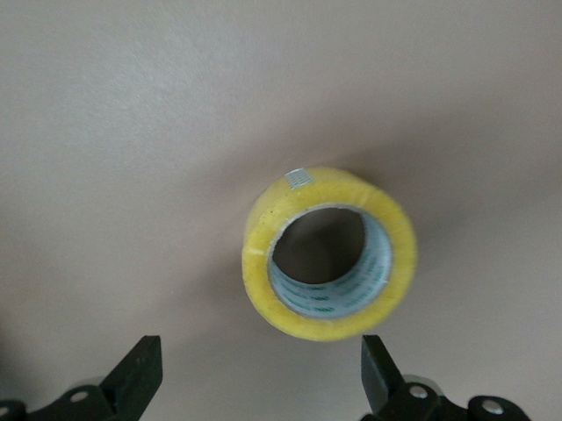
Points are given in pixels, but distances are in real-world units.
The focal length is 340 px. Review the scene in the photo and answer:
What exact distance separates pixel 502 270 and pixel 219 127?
0.26 metres

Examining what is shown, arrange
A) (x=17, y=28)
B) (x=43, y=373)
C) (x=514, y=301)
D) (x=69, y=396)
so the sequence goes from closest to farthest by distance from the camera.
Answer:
(x=69, y=396), (x=17, y=28), (x=43, y=373), (x=514, y=301)

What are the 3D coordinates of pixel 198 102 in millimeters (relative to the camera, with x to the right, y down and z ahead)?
(-57, -75, 226)

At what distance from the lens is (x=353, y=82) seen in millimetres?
232

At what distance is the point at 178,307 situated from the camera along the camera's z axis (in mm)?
265

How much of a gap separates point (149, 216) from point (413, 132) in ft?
0.65

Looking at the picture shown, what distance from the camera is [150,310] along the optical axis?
0.865 feet

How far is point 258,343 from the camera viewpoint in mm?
281

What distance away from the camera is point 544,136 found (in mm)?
256

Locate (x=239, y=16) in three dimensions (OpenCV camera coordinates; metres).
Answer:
(-0.028, -0.126, 0.214)

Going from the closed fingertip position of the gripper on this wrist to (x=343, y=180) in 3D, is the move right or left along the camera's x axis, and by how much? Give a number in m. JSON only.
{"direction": "right", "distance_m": 0.045}

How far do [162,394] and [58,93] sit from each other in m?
0.24

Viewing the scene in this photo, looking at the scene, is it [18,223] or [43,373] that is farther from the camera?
[43,373]

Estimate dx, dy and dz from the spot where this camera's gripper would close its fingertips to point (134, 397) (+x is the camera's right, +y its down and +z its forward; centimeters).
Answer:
(-4.4, 0.5, -4.1)

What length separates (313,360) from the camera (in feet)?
0.95

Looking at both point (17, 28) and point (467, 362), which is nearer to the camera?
point (17, 28)

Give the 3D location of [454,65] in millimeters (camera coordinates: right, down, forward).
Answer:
(119, -104, 235)

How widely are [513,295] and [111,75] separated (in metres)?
0.36

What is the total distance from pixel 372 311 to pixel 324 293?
4.4cm

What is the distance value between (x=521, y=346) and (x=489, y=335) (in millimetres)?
36

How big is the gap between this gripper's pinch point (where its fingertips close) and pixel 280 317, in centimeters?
4.7

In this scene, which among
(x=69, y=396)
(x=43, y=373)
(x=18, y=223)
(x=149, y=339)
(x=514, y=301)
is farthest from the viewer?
(x=514, y=301)

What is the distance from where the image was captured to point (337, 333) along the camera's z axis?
0.724ft

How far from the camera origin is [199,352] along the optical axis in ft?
0.91

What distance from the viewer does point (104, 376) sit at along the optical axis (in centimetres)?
27.6

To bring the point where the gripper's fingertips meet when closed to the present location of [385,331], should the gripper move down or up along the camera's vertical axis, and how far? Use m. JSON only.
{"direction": "down", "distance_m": 0.038}

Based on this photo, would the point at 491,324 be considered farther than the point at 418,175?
Yes
